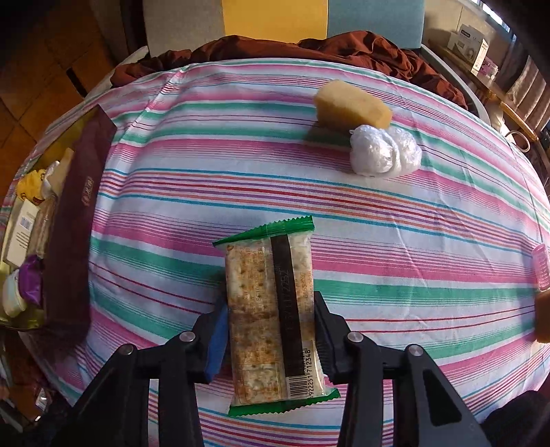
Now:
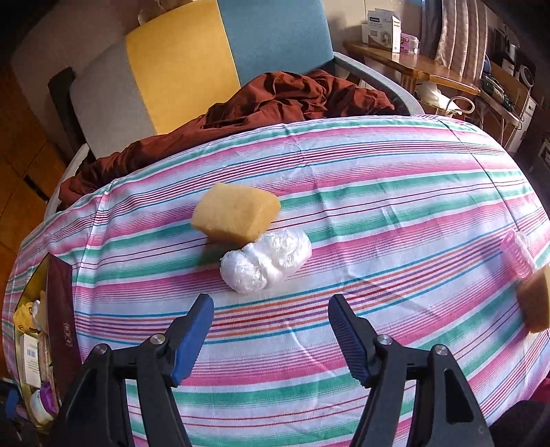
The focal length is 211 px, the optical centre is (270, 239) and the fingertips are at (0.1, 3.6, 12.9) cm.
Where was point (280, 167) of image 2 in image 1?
[384, 100]
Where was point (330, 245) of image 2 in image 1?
[427, 171]
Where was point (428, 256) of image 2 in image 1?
[490, 221]
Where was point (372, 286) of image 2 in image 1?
[456, 218]
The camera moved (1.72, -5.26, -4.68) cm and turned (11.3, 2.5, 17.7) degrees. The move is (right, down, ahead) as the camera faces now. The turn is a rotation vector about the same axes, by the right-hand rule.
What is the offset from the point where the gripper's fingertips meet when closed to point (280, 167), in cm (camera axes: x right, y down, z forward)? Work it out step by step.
In image 1: (384, 100)
Lens distortion: too large to triangulate
Estimated depth ≈ 25.5 cm
Right of the camera ≈ 1.2 cm
Down from the camera ≈ -9.1 cm
Offset = (right, down, depth) - fingertips = (1.2, -9.1, 25.5) - (0.1, 3.6, 12.9) = (1.1, -12.7, 12.6) cm
Between the fingers? no
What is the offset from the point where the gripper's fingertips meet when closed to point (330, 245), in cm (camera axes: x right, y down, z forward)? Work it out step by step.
In image 1: (427, 171)
Lens distortion: too large to triangulate
Estimated depth ≈ 19.6 cm
Right of the camera = (x - centre x) × depth / focal length = (330 - 270) × 19.6 / 211 = 5.6 cm
Down from the camera = (y - centre y) × depth / focal length = (245 - 239) × 19.6 / 211 = 0.6 cm
Offset = (right, down, depth) - fingertips = (5.6, 0.6, 19.6) - (0.1, 3.6, 12.9) = (5.5, -3.0, 6.7) cm
Between the fingers? no
